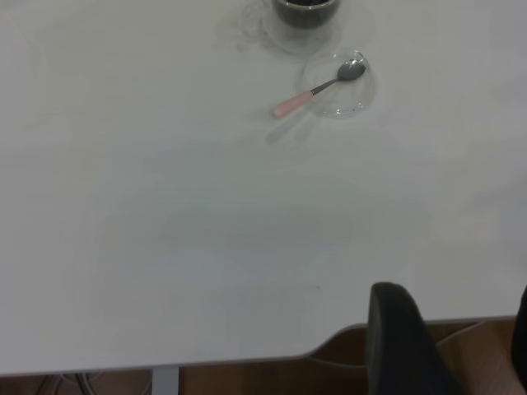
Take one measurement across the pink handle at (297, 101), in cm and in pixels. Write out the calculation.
Physical size ≈ 5.2 cm
Edge pixels: (272, 115), (312, 94)
Size in the image = sqrt((312 - 272)^2 + (115 - 94)^2) = 45 px
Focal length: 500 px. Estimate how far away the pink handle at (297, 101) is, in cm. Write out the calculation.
Distance = focal length * physical size / size in the image = 500 * 5.2 / 45 = 57.8 cm
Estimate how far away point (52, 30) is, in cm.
60.7
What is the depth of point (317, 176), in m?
0.52
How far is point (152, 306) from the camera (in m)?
0.47
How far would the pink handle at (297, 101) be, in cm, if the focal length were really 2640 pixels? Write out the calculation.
Distance = focal length * physical size / size in the image = 2640 * 5.2 / 45 = 305.1 cm
